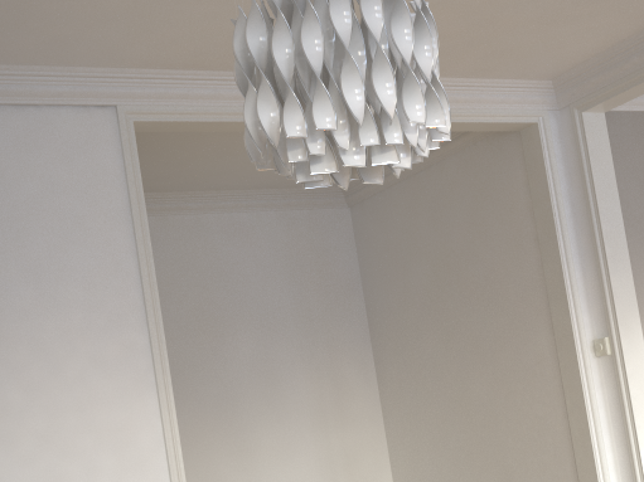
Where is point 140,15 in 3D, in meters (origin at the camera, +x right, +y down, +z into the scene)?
(-0.61, -0.75, 3.93)

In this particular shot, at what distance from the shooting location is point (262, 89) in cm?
186

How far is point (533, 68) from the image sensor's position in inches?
203

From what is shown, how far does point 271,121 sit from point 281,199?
5.07m

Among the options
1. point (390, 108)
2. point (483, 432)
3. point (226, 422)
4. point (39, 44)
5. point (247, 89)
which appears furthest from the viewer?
point (226, 422)

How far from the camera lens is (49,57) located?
4.20 meters

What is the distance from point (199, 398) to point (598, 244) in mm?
2501

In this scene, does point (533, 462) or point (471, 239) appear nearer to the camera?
point (533, 462)

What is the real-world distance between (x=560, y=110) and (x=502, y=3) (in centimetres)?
133

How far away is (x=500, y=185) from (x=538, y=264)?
0.50 m

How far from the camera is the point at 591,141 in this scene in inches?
210

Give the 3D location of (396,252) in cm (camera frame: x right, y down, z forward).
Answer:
(45, 7, 668)

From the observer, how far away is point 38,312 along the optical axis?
13.7 feet

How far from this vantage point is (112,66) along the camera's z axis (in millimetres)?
4379

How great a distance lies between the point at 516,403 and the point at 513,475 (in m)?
0.39

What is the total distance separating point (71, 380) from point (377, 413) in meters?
3.09

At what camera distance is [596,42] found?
192 inches

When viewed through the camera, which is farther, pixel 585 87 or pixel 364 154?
pixel 585 87

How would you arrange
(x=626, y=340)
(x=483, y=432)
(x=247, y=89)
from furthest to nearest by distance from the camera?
(x=483, y=432)
(x=626, y=340)
(x=247, y=89)

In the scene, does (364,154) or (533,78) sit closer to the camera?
(364,154)

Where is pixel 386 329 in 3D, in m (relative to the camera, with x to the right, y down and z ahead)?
(0.39, 0.54, 6.84)

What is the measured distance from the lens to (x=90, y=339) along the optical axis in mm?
4234

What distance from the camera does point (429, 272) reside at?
20.9ft
